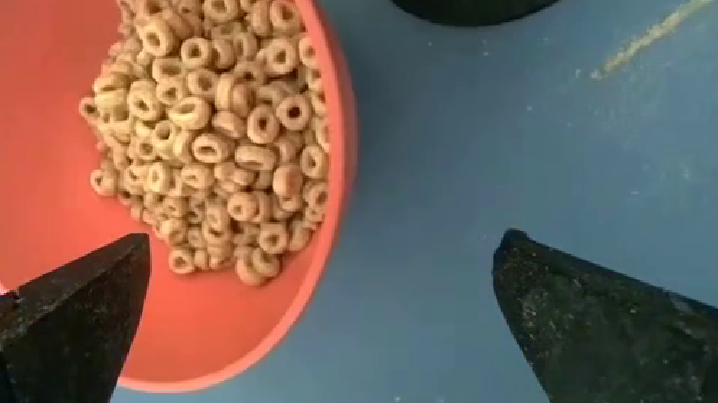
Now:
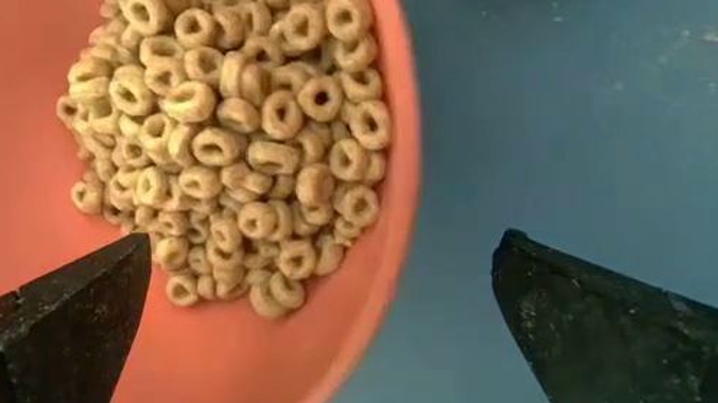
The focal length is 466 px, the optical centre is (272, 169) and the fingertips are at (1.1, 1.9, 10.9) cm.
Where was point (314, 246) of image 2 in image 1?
[287, 228]
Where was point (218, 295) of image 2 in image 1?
[211, 266]
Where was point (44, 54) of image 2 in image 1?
[70, 59]
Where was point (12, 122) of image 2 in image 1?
[42, 117]
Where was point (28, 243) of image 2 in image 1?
[54, 219]
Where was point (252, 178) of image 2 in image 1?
[238, 173]
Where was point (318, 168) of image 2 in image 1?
[290, 167]
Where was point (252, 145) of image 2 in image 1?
[239, 147]
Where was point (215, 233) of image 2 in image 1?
[209, 216]
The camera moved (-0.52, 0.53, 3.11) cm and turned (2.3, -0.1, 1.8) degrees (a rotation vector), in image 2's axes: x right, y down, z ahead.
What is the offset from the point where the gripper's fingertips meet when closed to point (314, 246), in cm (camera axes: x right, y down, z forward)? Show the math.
Match in image 1: (287, 228)
Lens distortion: small
With the camera's turn undone = (287, 228) rotated by (-2.3, 0.1, -1.8) degrees = (290, 247)
Shift in x = 290 − 314 = -24 px
Pixels from centre = 290 − 272 = 18 px
Depth = (focal length × move right − pixels from centre × move ahead) / shift = (466 × (-0.52) − 18 × 3.11) / (-24) = (-242.32 − 55.98) / (-24) = -298.3 / (-24) = 12.4 cm
Right of the camera = (x − centre x) × depth / focal length = (314 − 272) × 12.4 / 466 = 1.1 cm
Down from the camera = (y − centre y) × depth / focal length = (246 − 169) × 12.4 / 466 = 2.0 cm
Offset = (right, down, depth) − fingertips = (1.1, 2.0, 12.4) − (1.1, 1.9, 10.9) = (0.0, 0.1, 1.5) cm
Between the fingers? maybe
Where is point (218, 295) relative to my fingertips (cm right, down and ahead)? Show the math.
Match in image 1: (211, 266)
Lens distortion: small
With the camera's turn undone = (211, 266) rotated by (-2.3, 0.1, -1.8) degrees = (215, 288)
Shift in y = 288 − 295 = -7 px, too small to triangulate
Estimated depth ≈ 14.0 cm
Right of the camera = (x − centre x) × depth / focal length = (218 − 272) × 14.0 / 466 = -1.6 cm
Down from the camera = (y − centre y) × depth / focal length = (295 − 169) × 14.0 / 466 = 3.8 cm
Offset = (right, down, depth) − fingertips = (-1.6, 3.8, 14.0) − (1.1, 1.9, 10.9) = (-2.7, 1.9, 3.1) cm
Between the fingers? no
